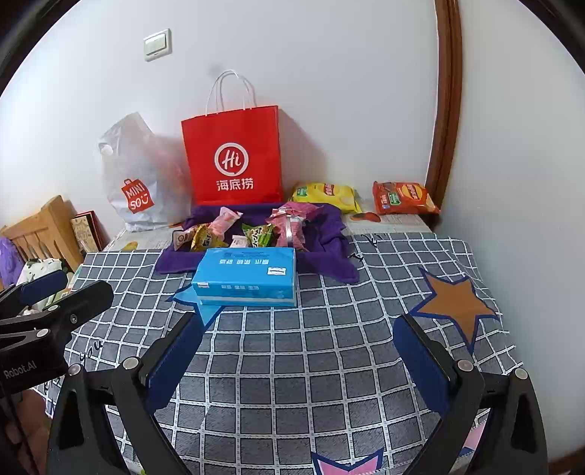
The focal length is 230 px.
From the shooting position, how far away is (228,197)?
1.883 ft

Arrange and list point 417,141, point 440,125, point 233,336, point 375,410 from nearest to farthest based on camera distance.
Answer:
1. point 375,410
2. point 233,336
3. point 440,125
4. point 417,141

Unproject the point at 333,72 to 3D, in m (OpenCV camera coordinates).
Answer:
(0.100, -0.425, 0.478)

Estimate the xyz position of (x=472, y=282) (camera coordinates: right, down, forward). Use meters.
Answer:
(0.360, 0.086, 0.358)

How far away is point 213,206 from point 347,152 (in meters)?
0.39

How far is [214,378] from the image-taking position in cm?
23.9

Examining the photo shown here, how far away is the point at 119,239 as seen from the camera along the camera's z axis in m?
0.54

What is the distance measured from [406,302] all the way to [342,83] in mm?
535

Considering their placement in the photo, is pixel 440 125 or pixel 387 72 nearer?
pixel 387 72

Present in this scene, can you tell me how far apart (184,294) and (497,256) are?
26.32 inches

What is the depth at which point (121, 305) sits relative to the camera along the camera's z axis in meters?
0.34

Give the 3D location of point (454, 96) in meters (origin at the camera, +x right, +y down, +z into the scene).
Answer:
(0.442, -0.400, 0.435)

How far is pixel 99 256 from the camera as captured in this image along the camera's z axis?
0.44 meters

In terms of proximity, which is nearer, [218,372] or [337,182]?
[218,372]

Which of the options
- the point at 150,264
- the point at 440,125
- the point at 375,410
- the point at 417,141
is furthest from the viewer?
the point at 417,141

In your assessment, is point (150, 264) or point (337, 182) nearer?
point (150, 264)

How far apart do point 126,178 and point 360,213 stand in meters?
0.63

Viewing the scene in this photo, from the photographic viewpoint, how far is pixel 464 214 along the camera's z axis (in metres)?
0.51

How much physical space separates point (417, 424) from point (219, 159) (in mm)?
620

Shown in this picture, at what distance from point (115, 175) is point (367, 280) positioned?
0.64 m

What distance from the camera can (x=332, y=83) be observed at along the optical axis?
0.50m

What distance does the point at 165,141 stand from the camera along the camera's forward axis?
568 mm

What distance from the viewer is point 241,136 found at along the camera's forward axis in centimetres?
48.6
